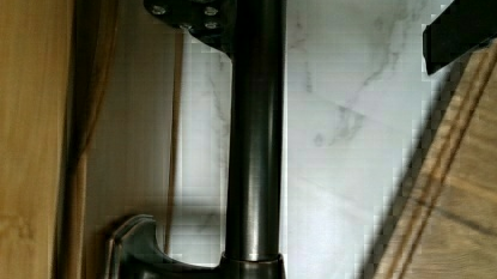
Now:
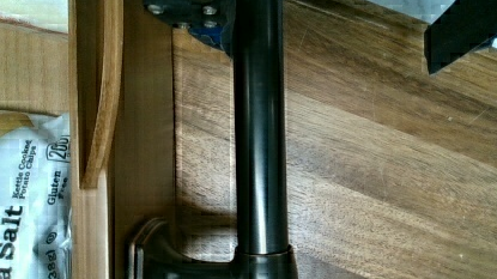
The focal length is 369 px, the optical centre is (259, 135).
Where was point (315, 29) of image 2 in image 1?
out of view
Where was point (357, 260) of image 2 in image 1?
out of view
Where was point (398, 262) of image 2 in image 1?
out of view
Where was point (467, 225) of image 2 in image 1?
out of view
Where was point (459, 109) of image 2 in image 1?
out of view
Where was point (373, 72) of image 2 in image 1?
out of view
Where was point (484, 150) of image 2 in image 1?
out of view
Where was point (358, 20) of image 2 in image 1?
out of view
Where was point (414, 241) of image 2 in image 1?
out of view
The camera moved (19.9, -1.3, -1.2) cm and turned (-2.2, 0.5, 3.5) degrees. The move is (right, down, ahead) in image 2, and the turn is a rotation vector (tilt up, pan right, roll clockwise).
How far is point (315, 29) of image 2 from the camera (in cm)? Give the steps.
Same point in image 1: out of view, so can't triangulate
Depth by eye ~ 22.2 cm
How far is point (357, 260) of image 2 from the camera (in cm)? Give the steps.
Same point in image 1: out of view, so can't triangulate
Depth by eye ~ 22.0 cm
